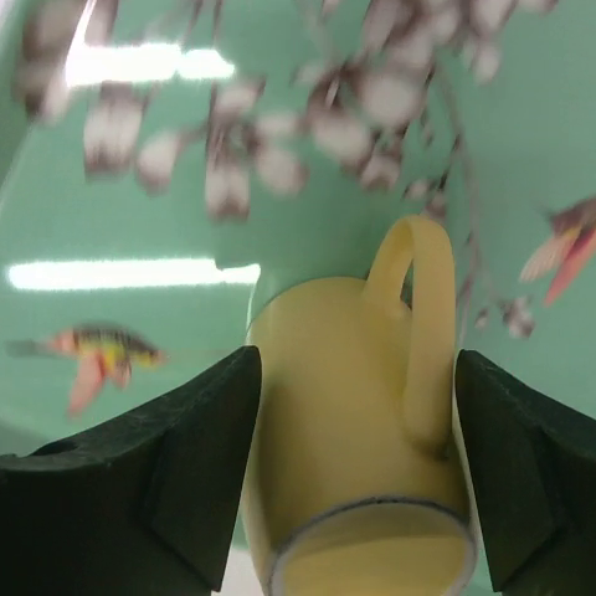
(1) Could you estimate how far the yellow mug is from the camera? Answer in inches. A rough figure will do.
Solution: 4 in
